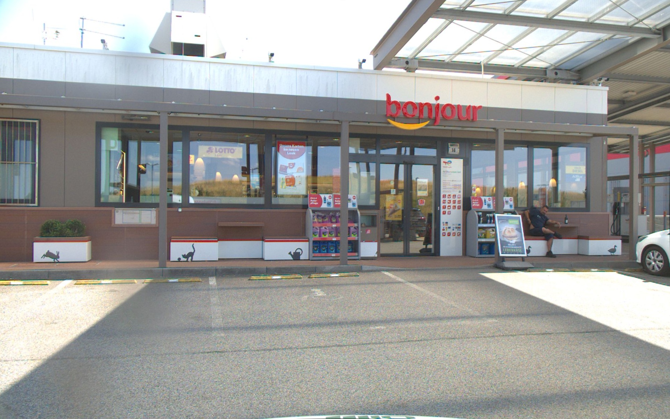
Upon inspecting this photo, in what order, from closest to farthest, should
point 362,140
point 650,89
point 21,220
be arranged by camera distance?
point 21,220, point 362,140, point 650,89

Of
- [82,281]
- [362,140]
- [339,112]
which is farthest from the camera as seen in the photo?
[362,140]

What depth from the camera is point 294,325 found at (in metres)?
6.96

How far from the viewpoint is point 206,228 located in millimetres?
12709

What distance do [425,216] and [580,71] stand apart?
5.63 meters

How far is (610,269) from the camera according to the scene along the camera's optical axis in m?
12.5

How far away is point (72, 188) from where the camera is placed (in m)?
12.0

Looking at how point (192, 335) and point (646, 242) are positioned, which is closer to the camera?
point (192, 335)

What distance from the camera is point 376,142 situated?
54.5ft

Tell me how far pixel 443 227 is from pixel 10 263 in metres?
9.78

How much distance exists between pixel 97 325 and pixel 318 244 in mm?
6543

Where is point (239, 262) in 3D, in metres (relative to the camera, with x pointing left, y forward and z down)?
(2.18, 12.14, 1.16)

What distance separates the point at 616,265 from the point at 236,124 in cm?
949

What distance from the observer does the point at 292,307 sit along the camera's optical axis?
8045 millimetres

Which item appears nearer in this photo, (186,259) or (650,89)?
(186,259)

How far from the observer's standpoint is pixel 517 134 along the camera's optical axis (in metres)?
14.7

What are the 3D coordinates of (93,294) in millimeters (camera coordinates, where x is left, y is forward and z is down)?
(3929, 8952, 1335)

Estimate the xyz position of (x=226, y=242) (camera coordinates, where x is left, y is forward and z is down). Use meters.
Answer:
(2.58, 12.75, 0.77)

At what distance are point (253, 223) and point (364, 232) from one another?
2.58 m

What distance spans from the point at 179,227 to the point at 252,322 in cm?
613

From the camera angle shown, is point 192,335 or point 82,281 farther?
point 82,281

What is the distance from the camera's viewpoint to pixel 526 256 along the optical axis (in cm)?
1393

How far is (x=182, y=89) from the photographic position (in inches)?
498
